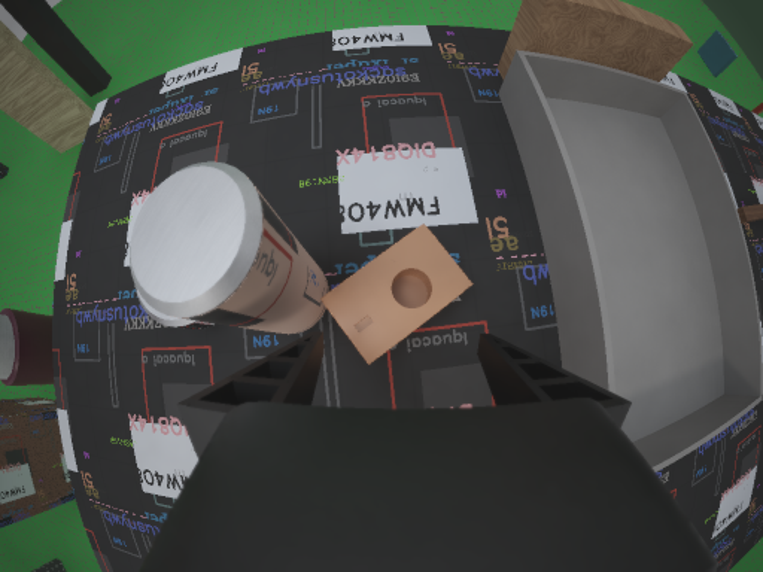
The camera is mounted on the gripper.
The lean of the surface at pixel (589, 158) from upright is 90 degrees.
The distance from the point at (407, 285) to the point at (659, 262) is 229 millimeters.
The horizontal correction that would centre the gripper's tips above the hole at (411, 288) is 32 millimeters.
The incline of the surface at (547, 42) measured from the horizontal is 90 degrees.
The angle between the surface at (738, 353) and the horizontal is 90 degrees.
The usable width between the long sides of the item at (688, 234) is 208 millimeters.
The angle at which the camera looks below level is 80 degrees.
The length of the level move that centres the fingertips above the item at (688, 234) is 232 millimeters.
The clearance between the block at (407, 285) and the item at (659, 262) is 72 millimeters.
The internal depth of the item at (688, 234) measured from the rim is 50 millimeters.
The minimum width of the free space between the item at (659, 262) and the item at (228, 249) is 158 millimeters.
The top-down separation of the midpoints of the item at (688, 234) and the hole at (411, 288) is 217 millimeters.
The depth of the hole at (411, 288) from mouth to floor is 20 millimeters.
